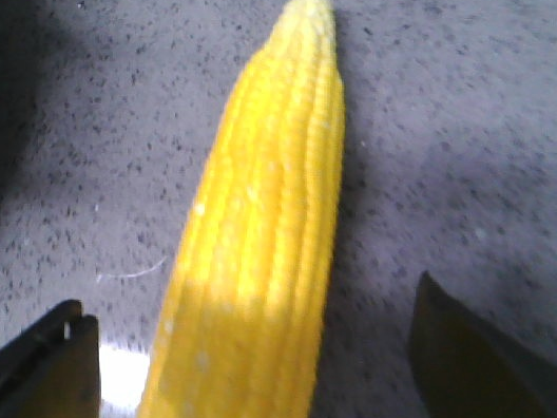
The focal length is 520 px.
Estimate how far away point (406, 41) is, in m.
0.204
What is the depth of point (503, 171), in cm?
18.6
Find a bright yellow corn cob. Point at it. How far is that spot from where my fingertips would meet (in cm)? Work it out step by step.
Where the fingertips would meet: pixel (254, 334), depth ≈ 11.7 cm
Bright yellow corn cob: pixel (231, 380), depth ≈ 14.1 cm
Forward = object depth − fingertip depth = 14.1 − 11.7 = 2.4 cm
Right of the fingertips ≈ -0.6 cm
Down from the fingertips ≈ 1.9 cm
Distance = √(forward² + right² + down²) = √(2.4² + (-0.6)² + 1.9²) = 3.1 cm
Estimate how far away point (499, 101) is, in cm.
19.2
